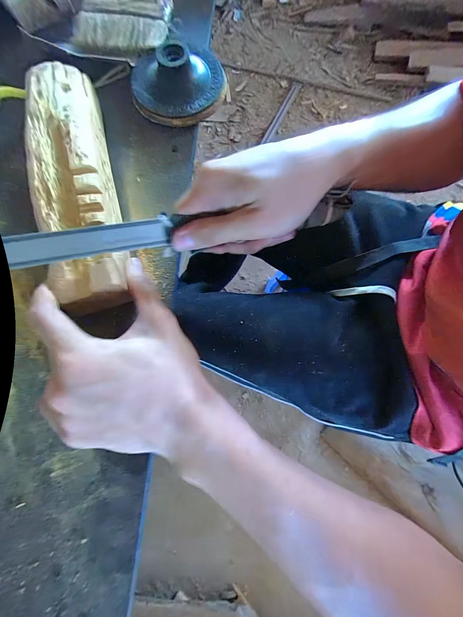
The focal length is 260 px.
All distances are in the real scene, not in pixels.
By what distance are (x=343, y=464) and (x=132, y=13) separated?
111.2 centimetres

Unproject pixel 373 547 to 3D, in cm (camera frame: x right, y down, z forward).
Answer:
(9.4, 15.8, 17.2)

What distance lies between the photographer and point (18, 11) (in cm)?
25.7

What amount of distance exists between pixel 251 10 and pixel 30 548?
6.353 feet

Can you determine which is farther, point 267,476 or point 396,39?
point 396,39

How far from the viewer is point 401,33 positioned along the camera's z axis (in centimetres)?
115.3

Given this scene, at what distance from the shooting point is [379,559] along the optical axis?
0.561ft

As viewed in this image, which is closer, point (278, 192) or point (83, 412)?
point (83, 412)

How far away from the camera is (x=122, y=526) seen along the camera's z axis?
0.189m

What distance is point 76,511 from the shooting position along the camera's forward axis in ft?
0.625

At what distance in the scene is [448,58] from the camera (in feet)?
3.544

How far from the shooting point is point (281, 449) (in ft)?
2.906

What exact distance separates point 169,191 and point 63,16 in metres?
0.233

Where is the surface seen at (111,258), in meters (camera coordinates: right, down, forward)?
(-0.084, -0.035, 0.183)

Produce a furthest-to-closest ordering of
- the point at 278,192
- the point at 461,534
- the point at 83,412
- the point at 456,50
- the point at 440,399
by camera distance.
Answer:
the point at 456,50, the point at 461,534, the point at 440,399, the point at 278,192, the point at 83,412

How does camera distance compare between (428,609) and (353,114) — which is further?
(353,114)

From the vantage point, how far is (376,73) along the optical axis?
116.4 cm

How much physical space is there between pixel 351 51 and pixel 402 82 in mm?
296

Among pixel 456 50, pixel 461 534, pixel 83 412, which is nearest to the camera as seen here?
pixel 83 412

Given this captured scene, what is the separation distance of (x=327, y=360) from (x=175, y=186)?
297mm

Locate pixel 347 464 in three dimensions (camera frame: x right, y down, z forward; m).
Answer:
(0.381, 0.516, 0.859)

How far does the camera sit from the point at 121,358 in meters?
0.157

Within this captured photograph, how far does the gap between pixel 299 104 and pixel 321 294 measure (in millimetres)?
1170
